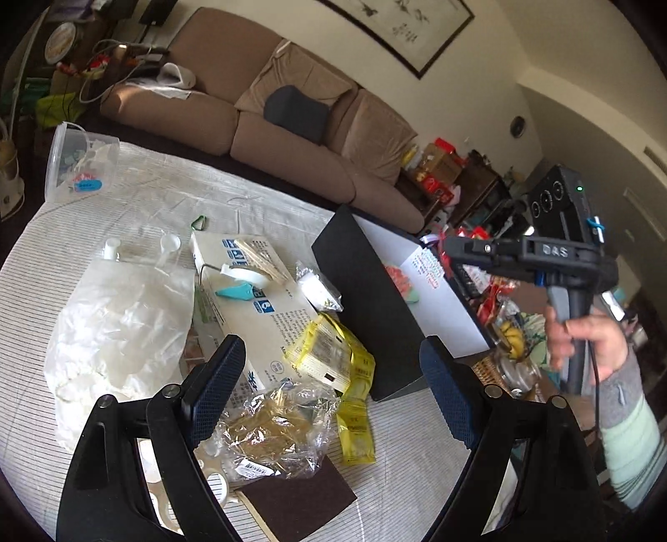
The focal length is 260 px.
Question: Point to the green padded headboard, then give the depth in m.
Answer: not in view

